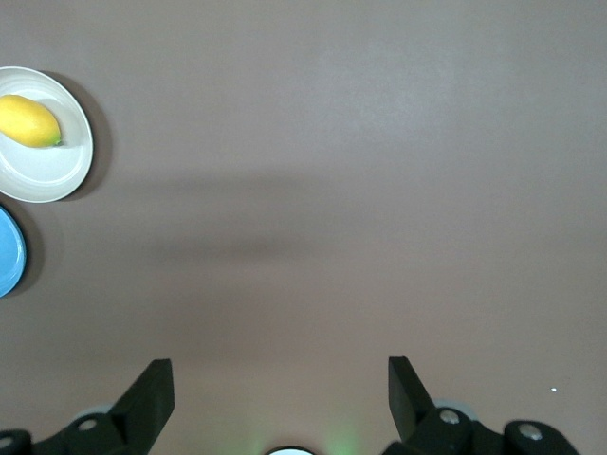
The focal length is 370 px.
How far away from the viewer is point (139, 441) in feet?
0.388

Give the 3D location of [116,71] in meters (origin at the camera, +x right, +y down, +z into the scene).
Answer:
(-0.282, -0.234, 0.540)

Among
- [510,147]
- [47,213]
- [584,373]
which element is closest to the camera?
[510,147]

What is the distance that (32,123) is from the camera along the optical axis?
0.513 meters

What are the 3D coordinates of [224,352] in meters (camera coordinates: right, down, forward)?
(-0.146, 0.221, 0.656)

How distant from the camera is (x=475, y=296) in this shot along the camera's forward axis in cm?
61.2

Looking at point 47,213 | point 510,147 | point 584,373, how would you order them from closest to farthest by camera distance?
point 510,147 → point 47,213 → point 584,373

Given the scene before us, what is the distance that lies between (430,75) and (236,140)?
0.300 metres

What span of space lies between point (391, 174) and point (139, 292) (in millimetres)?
466

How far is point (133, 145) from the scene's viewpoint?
56.8 centimetres

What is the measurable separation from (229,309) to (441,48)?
524mm

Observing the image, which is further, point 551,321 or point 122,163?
point 551,321

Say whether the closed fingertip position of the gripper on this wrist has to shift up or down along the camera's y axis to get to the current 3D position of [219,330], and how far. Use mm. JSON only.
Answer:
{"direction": "down", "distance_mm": 119}

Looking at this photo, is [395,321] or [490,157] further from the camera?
[395,321]

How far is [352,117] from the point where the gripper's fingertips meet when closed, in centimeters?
45.2

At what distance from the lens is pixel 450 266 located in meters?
0.601

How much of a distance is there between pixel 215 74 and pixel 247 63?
1.94 inches

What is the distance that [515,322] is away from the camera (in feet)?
2.042

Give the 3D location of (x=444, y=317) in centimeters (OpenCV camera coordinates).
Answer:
(23.6, 15.0, 62.4)

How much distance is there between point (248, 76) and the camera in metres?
0.536

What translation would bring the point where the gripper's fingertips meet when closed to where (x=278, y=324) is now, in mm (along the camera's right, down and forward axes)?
(-37, 107, 474)

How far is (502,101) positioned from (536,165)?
0.112 m

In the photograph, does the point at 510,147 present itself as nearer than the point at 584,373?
Yes

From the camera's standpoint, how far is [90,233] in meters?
0.608

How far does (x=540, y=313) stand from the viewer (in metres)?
0.617

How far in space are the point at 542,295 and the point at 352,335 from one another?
32.5 centimetres

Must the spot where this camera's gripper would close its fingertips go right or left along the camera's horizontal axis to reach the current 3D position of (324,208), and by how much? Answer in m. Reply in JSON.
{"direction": "right", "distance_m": 0.041}
